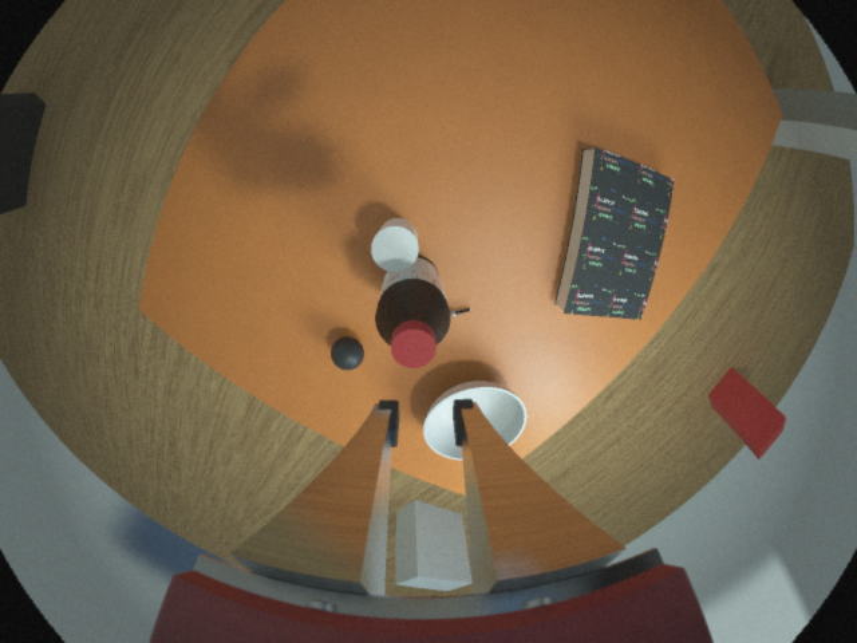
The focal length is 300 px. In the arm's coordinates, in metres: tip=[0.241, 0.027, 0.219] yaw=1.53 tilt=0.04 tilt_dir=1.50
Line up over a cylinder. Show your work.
Cylinder: at (395, 245)
Spot straight below the gripper: (415, 249)
Offset right in the picture ≈ -0.017 m
Offset up in the picture ≈ 0.017 m
Picture right, in the arm's axes = (cos(yaw), sin(yaw)) = (cos(1.53), sin(1.53)) = (0.041, 0.999)
Picture up, in the arm's axes = (-sin(yaw), cos(yaw)) = (-0.999, 0.041)
Move = offset right * picture right + offset up * picture up = -0.017 * (0.041, 0.999) + 0.017 * (-0.999, 0.041) = (-0.018, -0.016) m
Target = tip + move = (0.241, 0.027) + (-0.018, -0.016) = (0.223, 0.011) m
Length of the move = sqrt((-0.018)^2 + (-0.016)^2) = 0.024 m
Lined up before moving (within 0.02 m)? 0.024 >= 0.02, so no
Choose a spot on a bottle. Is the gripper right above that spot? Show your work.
Bottle: at (413, 312)
Spot straight below the gripper: (415, 249)
Offset right in the picture ≈ -0.003 m
Offset up in the picture ≈ -0.018 m
Picture right, in the arm's axes = (cos(yaw), sin(yaw)) = (cos(1.53), sin(1.53)) = (0.041, 0.999)
Picture up, in the arm's axes = (-sin(yaw), cos(yaw)) = (-0.999, 0.041)
Move = offset right * picture right + offset up * picture up = -0.003 * (0.041, 0.999) + (-0.018) * (-0.999, 0.041) = (0.018, -0.004) m
Target = tip + move = (0.241, 0.027) + (0.018, -0.004) = (0.259, 0.023) m
Length of the move = sqrt(0.018^2 + (-0.004)^2) = 0.018 m
Lined up (within 0.02 m)? 0.018 < 0.02, so yes
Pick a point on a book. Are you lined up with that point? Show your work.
Book: at (613, 237)
Spot straight below the gripper: (415, 249)
Offset right in the picture ≈ 0.223 m
Offset up in the picture ≈ 0.026 m
Picture right, in the arm's axes = (cos(yaw), sin(yaw)) = (cos(1.53), sin(1.53)) = (0.041, 0.999)
Picture up, in the arm's axes = (-sin(yaw), cos(yaw)) = (-0.999, 0.041)
Move = offset right * picture right + offset up * picture up = 0.223 * (0.041, 0.999) + 0.026 * (-0.999, 0.041) = (-0.017, 0.224) m
Target = tip + move = (0.241, 0.027) + (-0.017, 0.224) = (0.224, 0.251) m
Length of the move = sqrt((-0.017)^2 + 0.224^2) = 0.225 m
Lined up (within 0.02 m)? 0.225 >= 0.02, so no
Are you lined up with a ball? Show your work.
Ball: at (347, 352)
Spot straight below the gripper: (415, 249)
Offset right in the picture ≈ -0.078 m
Offset up in the picture ≈ -0.102 m
Picture right, in the arm's axes = (cos(yaw), sin(yaw)) = (cos(1.53), sin(1.53)) = (0.041, 0.999)
Picture up, in the arm's axes = (-sin(yaw), cos(yaw)) = (-0.999, 0.041)
Move = offset right * picture right + offset up * picture up = -0.078 * (0.041, 0.999) + (-0.102) * (-0.999, 0.041) = (0.099, -0.082) m
Target = tip + move = (0.241, 0.027) + (0.099, -0.082) = (0.340, -0.055) m
Length of the move = sqrt(0.099^2 + (-0.082)^2) = 0.129 m
Lined up (within 0.02 m)? 0.129 >= 0.02, so no
